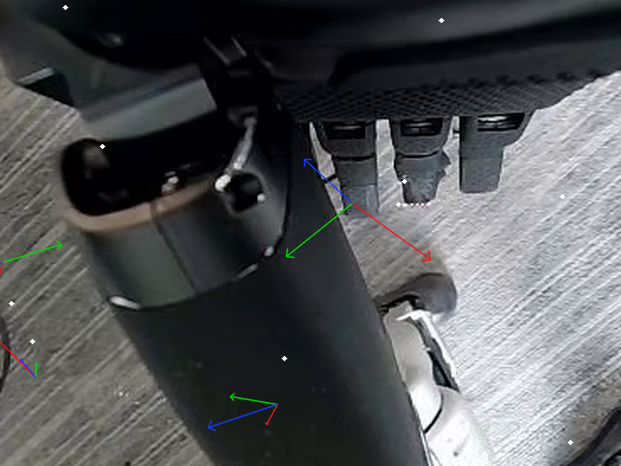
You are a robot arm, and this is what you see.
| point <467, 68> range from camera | 7 centimetres |
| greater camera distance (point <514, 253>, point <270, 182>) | point <514, 253> |
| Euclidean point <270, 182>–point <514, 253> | 56 centimetres |
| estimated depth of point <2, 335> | 68 centimetres |
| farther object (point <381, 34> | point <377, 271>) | point <377, 271> |
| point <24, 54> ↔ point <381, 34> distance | 4 centimetres |
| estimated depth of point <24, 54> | 7 centimetres |
